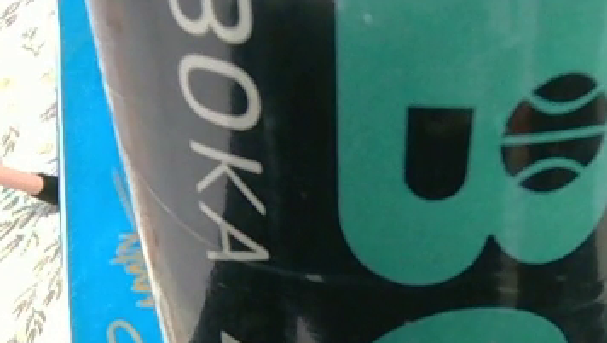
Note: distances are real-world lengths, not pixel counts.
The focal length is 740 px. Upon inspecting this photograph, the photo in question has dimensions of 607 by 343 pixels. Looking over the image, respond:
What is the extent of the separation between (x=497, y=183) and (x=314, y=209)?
0.050 feet

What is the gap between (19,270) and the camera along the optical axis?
20.71 inches

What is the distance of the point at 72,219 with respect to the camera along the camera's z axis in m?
0.509

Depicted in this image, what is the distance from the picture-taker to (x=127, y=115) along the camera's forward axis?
2.78 inches

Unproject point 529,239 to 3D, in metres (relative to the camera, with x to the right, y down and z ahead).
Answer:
(0.020, 0.006, 0.062)

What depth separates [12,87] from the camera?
2.232ft

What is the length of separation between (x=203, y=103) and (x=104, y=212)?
0.461 m

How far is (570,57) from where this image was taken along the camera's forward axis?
0.053m

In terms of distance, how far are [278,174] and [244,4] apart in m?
0.014

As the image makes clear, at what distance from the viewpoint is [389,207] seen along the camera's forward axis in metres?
0.060

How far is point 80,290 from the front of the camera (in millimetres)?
464

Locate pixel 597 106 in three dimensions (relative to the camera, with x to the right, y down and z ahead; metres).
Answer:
(0.023, -0.005, 0.056)

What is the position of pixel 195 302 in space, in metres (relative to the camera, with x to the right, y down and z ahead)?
(-0.011, 0.014, 0.077)

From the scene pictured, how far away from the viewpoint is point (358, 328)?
0.068 meters

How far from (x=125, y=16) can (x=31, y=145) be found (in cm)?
58.4

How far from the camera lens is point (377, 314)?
6.6 centimetres
